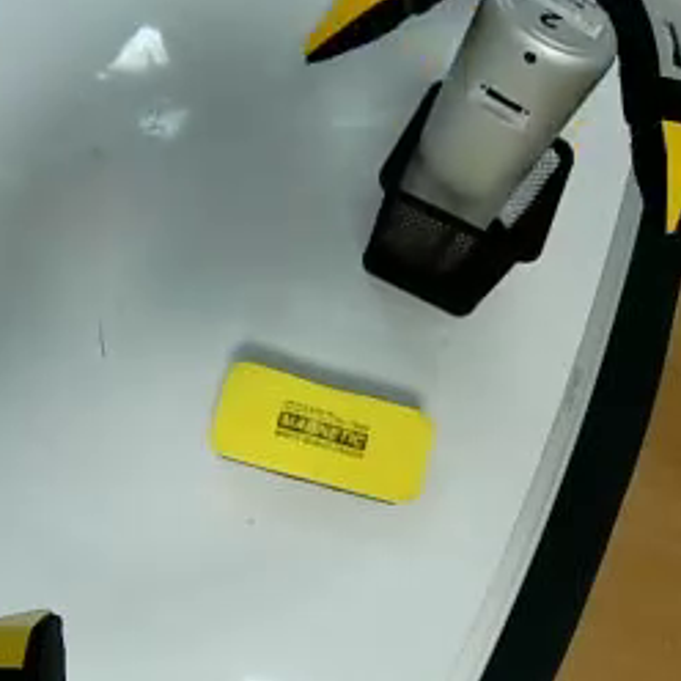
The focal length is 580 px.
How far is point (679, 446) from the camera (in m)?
1.237
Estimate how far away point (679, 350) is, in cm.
129.3
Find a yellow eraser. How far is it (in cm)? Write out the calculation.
Pixel: (286, 424)
Edge pixels: (217, 404), (426, 462)
Apparent size = √((426 − 217)² + (462 − 404)²) = 217 px
Physical size ≈ 10.9 cm
Distance = focal length × physical size / apparent size = 580 × 10.9 / 217 = 29.1 cm
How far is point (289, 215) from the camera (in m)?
0.337
